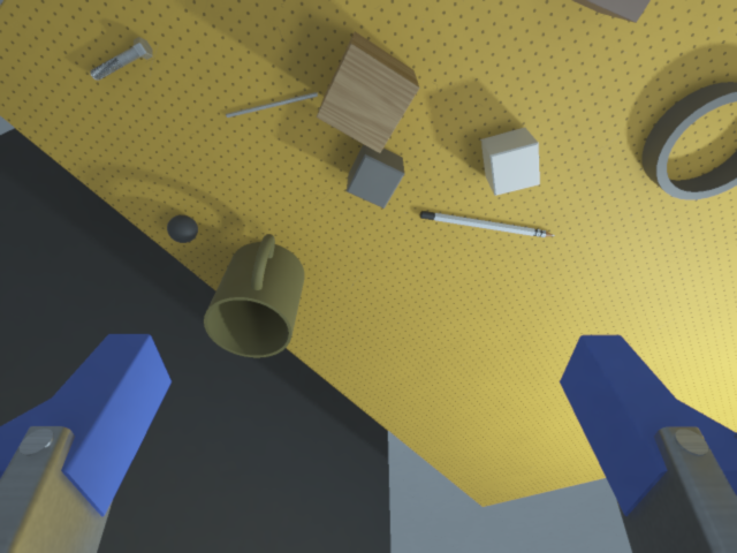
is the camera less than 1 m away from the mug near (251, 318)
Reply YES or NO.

YES

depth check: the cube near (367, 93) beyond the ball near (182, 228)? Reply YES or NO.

NO

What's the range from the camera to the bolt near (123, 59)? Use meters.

about 0.300 m

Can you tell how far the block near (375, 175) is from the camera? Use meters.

about 0.328 m

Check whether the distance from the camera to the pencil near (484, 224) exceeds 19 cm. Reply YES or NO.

YES

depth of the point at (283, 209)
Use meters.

about 0.391 m

